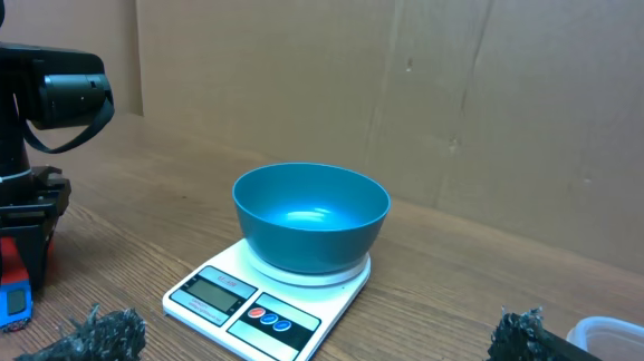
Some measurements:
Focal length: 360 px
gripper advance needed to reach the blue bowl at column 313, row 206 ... 0.35m
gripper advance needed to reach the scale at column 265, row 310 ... 0.19m
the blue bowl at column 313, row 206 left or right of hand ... left
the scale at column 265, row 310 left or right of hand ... left
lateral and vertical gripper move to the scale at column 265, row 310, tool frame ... 0.05m to the left, then 0.16m down
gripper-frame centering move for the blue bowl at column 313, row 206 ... 0.01m to the left, then 0.13m down
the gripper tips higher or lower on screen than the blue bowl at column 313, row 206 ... lower
